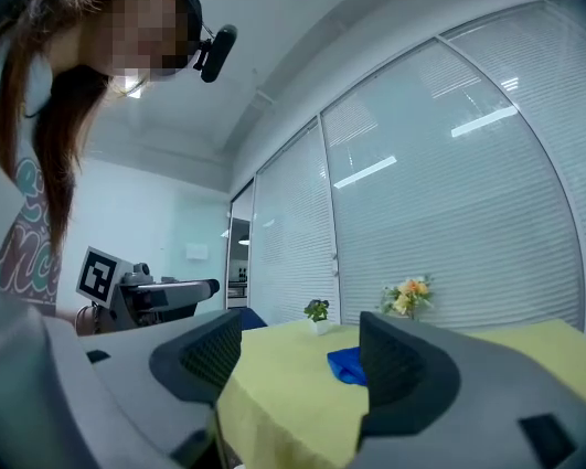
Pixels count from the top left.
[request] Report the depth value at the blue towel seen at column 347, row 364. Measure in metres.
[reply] That's 0.362 metres.
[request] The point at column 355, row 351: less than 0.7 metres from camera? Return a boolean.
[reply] true
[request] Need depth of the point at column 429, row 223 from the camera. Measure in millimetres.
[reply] Maybe 569 millimetres.
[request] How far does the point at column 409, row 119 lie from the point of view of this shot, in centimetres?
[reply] 65.0 centimetres or so.
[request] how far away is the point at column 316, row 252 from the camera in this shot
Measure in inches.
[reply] Maybe 41.2 inches.
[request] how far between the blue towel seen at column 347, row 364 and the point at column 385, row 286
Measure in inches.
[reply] About 16.8 inches.
